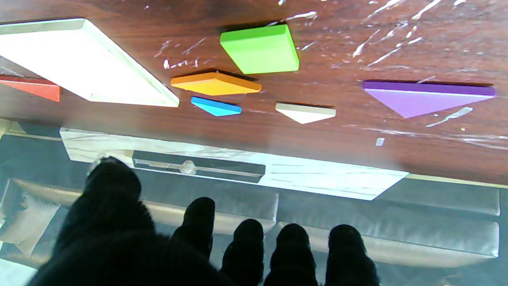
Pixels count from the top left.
[request] How about the green square, does it exceed 2cm across?
[reply] yes
[request] Which one is closer up, the purple triangle located at (414, 99) or the green square?
[reply] the green square
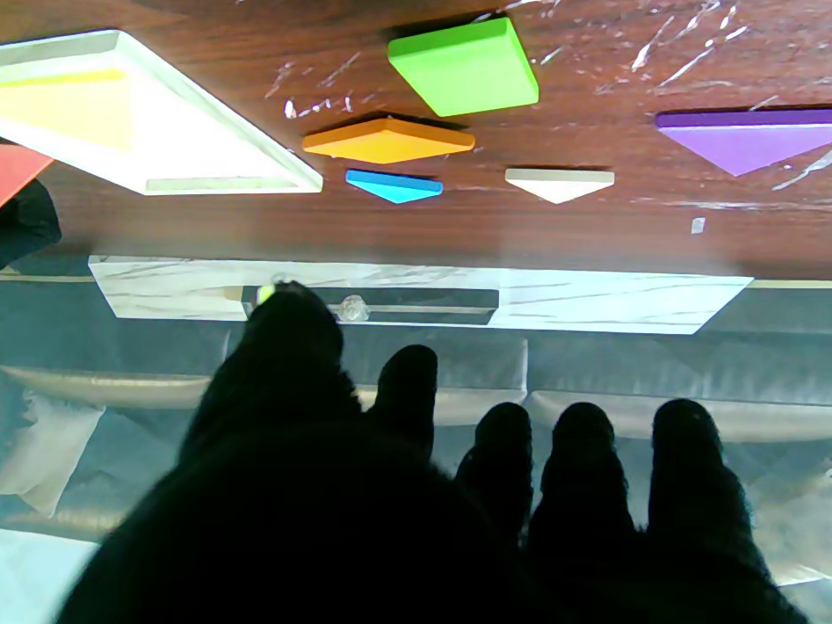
[request] Which one is closer up, the blue triangle located at (400, 190) or the green square?
[reply] the green square
